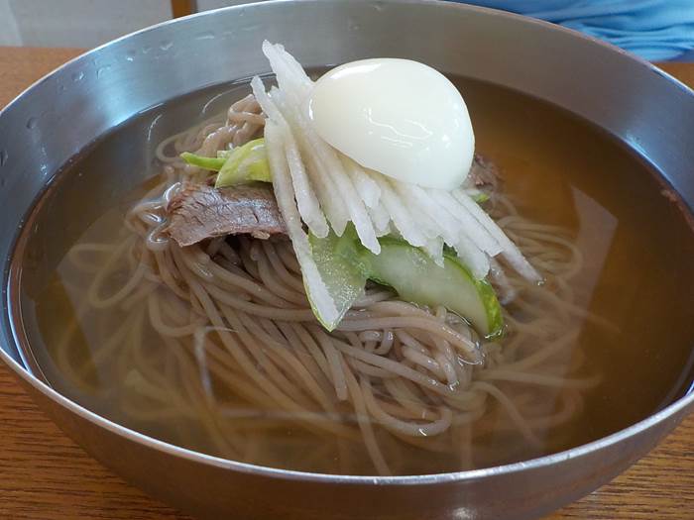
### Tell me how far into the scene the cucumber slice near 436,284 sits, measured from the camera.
Roughly 13 inches.

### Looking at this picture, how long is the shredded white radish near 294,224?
Roughly 3 inches at its longest.

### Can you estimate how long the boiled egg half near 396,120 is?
About 2 inches, I think.

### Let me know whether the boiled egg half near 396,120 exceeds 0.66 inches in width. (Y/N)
Y

